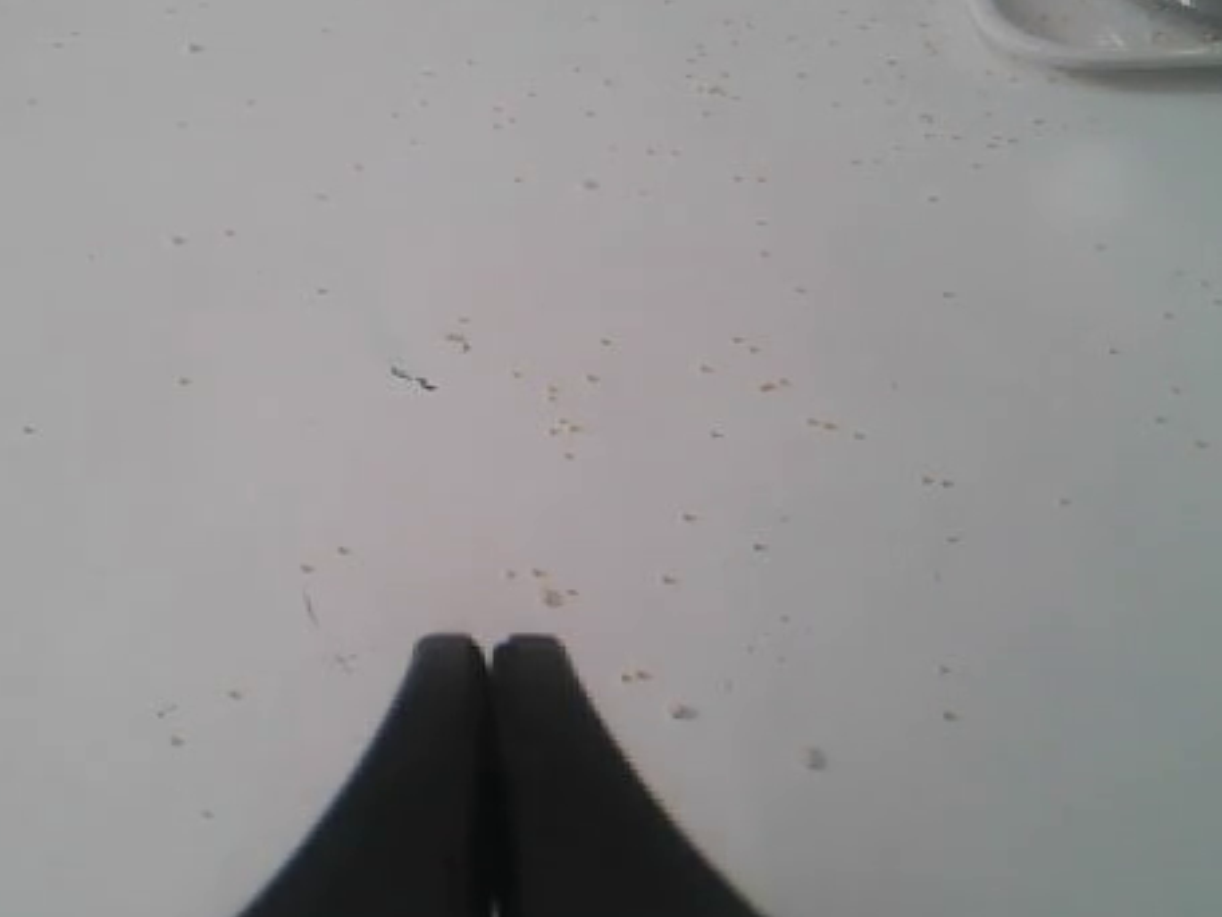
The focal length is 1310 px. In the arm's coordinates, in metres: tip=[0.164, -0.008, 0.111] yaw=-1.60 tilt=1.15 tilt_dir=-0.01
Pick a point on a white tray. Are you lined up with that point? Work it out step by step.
White tray: at (1046, 9)
Going straight down, the gripper lands: below the picture
Error right in the picture ≈ 0.174 m
Error up in the picture ≈ 0.309 m
Picture right, in the arm's axes = (cos(yaw), sin(yaw)) = (cos(-1.60), sin(-1.60)) = (-0.029, -1.000)
Picture up, in the arm's axes = (-sin(yaw), cos(yaw)) = (1.000, -0.029)
Move = error right × picture right + error up × picture up = 0.174 × (-0.029, -1.000) + 0.309 × (1.000, -0.029) = (0.304, -0.183) m
Target = tip + move = (0.164, -0.008) + (0.304, -0.183) = (0.468, -0.191) m
Distance to move = √(0.304² + (-0.183)²) = 0.355 m
Lined up (within 0.02 m)? 0.355 ≥ 0.02, so no
